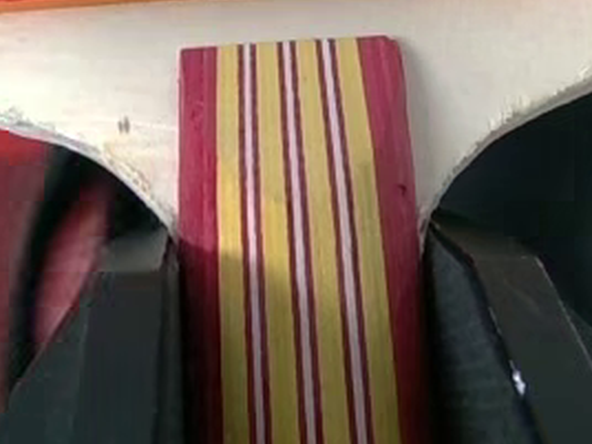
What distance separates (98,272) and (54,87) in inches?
1.39

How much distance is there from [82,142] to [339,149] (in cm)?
3.1

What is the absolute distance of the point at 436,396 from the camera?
0.080 meters

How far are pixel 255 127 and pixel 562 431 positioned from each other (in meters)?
0.042

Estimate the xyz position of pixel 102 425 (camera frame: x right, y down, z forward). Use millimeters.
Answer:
(-14, 14, 62)

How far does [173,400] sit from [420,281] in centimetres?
2.7

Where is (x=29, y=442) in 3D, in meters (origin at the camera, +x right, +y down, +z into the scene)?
(-0.019, 0.016, 0.062)

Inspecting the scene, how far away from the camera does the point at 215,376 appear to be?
0.077m

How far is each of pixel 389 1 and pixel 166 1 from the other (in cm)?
2.6

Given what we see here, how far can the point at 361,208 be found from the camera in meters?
0.084

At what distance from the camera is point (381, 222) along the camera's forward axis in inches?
3.31

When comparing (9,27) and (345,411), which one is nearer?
(345,411)

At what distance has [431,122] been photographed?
0.096m

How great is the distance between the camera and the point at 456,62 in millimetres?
99

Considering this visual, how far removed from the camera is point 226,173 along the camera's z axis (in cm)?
8.6

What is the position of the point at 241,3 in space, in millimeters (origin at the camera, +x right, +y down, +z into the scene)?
(-6, -26, 100)

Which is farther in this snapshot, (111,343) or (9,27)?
(9,27)

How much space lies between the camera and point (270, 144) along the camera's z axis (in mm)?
88

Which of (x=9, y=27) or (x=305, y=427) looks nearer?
(x=305, y=427)

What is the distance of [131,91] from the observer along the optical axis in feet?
0.325
